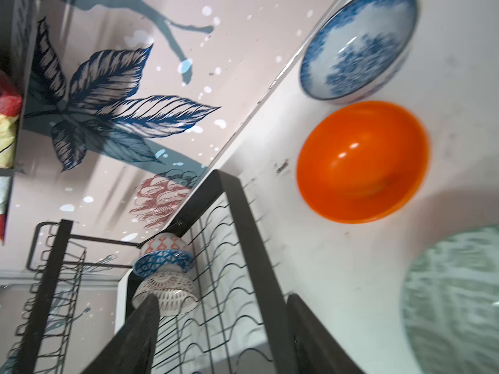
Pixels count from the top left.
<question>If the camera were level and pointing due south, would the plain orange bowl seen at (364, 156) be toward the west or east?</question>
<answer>West</answer>
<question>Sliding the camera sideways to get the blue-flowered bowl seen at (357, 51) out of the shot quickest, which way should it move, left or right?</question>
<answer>Left</answer>
